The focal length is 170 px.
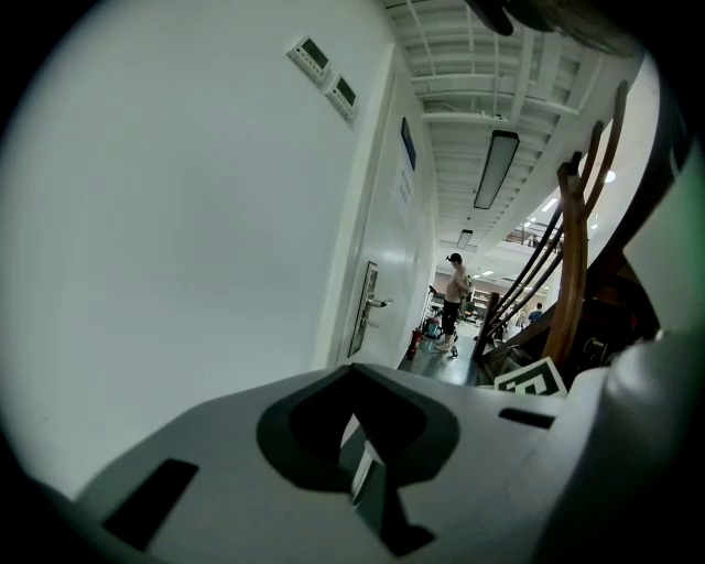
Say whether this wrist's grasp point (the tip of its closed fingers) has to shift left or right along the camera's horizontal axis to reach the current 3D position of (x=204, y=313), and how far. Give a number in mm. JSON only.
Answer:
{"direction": "left", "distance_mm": 171}

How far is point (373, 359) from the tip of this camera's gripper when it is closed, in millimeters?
766

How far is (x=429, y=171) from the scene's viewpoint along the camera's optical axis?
1.150 m

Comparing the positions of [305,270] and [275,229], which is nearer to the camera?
[275,229]

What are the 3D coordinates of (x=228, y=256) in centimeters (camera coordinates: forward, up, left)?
(16.2, 3.2, 14.0)

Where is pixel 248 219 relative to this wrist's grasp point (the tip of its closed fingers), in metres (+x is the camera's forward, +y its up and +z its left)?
(0.062, 0.130, 0.131)

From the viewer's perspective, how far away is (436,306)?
409.6 cm

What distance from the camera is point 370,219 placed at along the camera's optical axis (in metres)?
0.445

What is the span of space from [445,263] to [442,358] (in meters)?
2.750

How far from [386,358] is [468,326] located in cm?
409.1

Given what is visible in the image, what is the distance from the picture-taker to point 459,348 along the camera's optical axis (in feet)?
9.902

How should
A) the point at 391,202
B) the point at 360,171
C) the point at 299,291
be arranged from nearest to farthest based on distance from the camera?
the point at 299,291 → the point at 360,171 → the point at 391,202

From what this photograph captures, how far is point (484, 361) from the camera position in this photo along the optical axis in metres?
2.333

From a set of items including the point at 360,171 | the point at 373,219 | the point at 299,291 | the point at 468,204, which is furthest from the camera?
the point at 468,204

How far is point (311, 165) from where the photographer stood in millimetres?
229

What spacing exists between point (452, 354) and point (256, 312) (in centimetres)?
351.7

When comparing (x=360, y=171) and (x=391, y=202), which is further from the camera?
(x=391, y=202)

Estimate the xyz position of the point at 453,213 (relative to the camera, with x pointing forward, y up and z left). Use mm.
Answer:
(2602, 1290, -1840)

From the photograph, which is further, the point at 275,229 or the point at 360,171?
the point at 360,171

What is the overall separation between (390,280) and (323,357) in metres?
0.473

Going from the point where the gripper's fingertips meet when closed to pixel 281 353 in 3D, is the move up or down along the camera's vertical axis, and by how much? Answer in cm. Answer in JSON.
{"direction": "down", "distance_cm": 7.0}

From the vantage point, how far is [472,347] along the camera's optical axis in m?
3.135

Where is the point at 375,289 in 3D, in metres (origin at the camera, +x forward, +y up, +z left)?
(0.588, -0.018, -0.083)

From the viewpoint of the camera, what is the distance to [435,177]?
5.238 feet

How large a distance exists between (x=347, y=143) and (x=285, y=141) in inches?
6.55

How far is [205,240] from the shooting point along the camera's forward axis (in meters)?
0.135

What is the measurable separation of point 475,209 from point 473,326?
3.119 m
